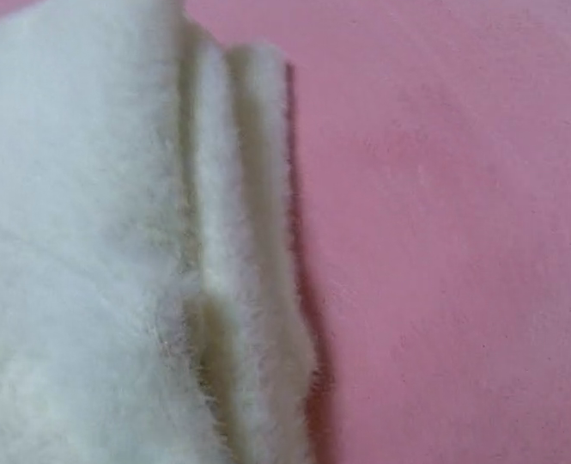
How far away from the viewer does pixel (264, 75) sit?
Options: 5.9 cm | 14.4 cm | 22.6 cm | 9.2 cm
22.6 cm
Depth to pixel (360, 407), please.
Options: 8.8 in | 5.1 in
5.1 in
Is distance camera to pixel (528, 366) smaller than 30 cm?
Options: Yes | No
Yes
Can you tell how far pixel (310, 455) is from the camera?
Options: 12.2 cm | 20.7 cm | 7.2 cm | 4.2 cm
12.2 cm
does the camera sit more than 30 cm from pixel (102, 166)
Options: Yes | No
No
